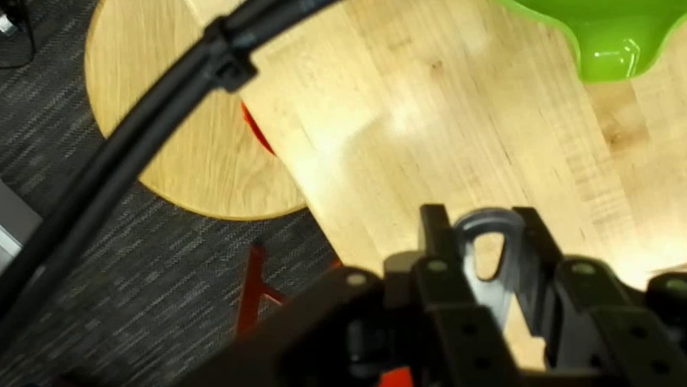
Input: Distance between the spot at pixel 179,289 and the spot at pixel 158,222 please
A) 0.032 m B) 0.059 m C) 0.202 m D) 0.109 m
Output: C)
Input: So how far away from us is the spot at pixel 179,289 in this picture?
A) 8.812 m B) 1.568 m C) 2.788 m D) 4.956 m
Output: B)
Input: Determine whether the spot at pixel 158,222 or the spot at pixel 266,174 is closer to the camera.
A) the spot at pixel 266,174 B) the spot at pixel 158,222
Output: A)
